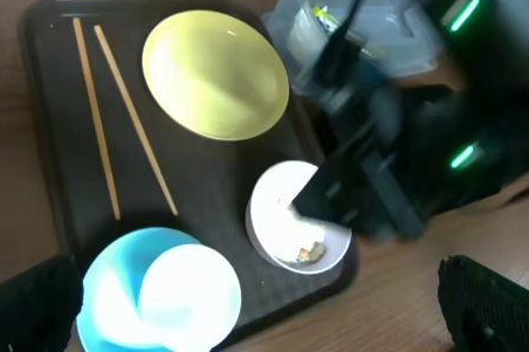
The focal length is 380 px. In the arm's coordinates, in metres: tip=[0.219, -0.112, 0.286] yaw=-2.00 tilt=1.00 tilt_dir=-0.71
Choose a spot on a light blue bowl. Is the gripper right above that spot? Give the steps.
Light blue bowl: at (112, 332)
Where the gripper would land: (136, 316)
Gap right in the picture ≈ -0.008 m
Gap up in the picture ≈ -0.010 m
Picture right, in the arm's axes = (cos(yaw), sin(yaw)) = (cos(-2.00), sin(-2.00)) = (-0.416, -0.909)
Picture up, in the arm's axes = (-sin(yaw), cos(yaw)) = (0.909, -0.416)
Move = gap right · picture right + gap up · picture up = -0.008 · (-0.416, -0.909) + (-0.010) · (0.909, -0.416) = (-0.006, 0.011) m
New position = tip + move = (0.219, -0.112) + (-0.006, 0.011) = (0.213, -0.101) m
Length of the move = √((-0.006)² + 0.011²) = 0.013 m
Lined up (within 0.02 m)? 0.013 < 0.02, so yes
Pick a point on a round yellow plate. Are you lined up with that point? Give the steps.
Round yellow plate: at (214, 71)
Where the gripper would land: (136, 316)
Gap right in the picture ≈ 0.060 m
Gap up in the picture ≈ 0.286 m
Picture right, in the arm's axes = (cos(yaw), sin(yaw)) = (cos(-2.00), sin(-2.00)) = (-0.416, -0.909)
Picture up, in the arm's axes = (-sin(yaw), cos(yaw)) = (0.909, -0.416)
Move = gap right · picture right + gap up · picture up = 0.060 · (-0.416, -0.909) + 0.286 · (0.909, -0.416) = (0.235, -0.174) m
New position = tip + move = (0.219, -0.112) + (0.235, -0.174) = (0.454, -0.286) m
Length of the move = √(0.235² + (-0.174)²) = 0.292 m
Lined up (within 0.02 m)? 0.292 ≥ 0.02, so no
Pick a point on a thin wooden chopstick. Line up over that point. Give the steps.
Thin wooden chopstick: at (76, 20)
Where the gripper would land: (136, 316)
Gap right in the picture ≈ -0.106 m
Gap up in the picture ≈ 0.309 m
Picture right, in the arm's axes = (cos(yaw), sin(yaw)) = (cos(-2.00), sin(-2.00)) = (-0.416, -0.909)
Picture up, in the arm's axes = (-sin(yaw), cos(yaw)) = (0.909, -0.416)
Move = gap right · picture right + gap up · picture up = -0.106 · (-0.416, -0.909) + 0.309 · (0.909, -0.416) = (0.325, -0.032) m
New position = tip + move = (0.219, -0.112) + (0.325, -0.032) = (0.544, -0.144) m
Length of the move = √(0.325² + (-0.032)²) = 0.327 m
Lined up before moving (within 0.02 m)? 0.327 ≥ 0.02, so no
